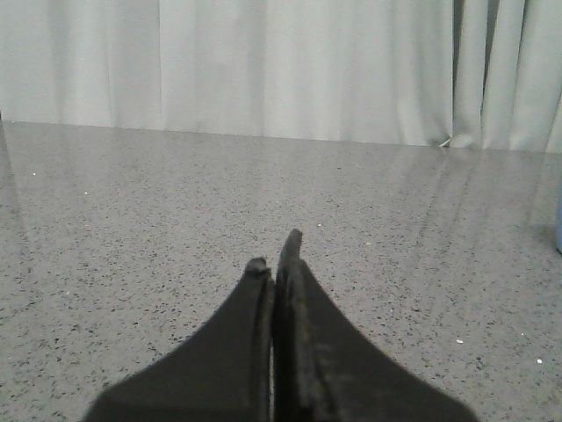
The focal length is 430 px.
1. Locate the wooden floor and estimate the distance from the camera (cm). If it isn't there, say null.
null
2. How long would a straight line from the table at [133, 265] to the spot at pixel [315, 63] be? If it isn't there, say null.
52.8 centimeters
3. How far does the camera sit from the spot at pixel [506, 323]?
28.4 centimeters
